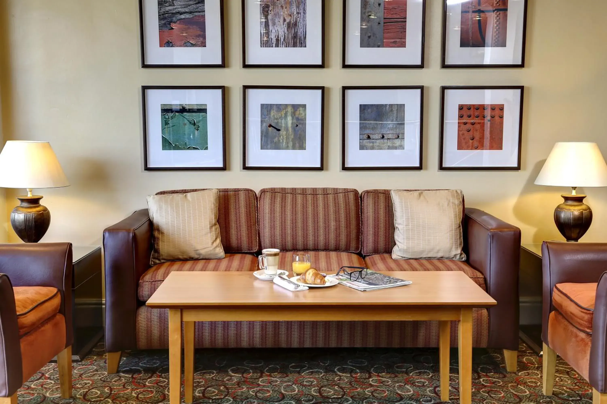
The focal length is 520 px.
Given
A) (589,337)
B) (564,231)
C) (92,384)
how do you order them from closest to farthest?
(589,337)
(92,384)
(564,231)

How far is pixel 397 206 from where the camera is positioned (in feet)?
10.6

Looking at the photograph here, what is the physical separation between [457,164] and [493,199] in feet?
1.20

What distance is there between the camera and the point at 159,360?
286 centimetres

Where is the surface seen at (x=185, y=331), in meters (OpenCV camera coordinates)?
(-0.54, 0.59, 2.37)

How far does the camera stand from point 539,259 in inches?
119

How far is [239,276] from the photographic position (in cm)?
238

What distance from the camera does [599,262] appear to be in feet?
7.91

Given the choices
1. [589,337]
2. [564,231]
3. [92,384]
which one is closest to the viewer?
[589,337]

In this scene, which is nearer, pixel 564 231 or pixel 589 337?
pixel 589 337

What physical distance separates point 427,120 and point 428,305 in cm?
193

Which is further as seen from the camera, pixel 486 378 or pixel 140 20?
pixel 140 20

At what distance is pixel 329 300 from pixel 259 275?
1.47 ft

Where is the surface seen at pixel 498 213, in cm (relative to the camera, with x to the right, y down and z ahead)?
(139, 8, 367)

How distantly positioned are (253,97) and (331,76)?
56cm

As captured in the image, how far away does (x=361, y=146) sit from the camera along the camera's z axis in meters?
3.62

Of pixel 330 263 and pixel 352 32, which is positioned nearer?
pixel 330 263

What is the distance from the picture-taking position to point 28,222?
10.1ft

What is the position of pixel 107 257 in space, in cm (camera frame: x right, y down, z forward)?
(-101, 29, 267)

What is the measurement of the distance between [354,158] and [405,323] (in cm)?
132

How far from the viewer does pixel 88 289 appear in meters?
3.07

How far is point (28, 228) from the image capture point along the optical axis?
3.08m

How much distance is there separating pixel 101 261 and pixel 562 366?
282 centimetres
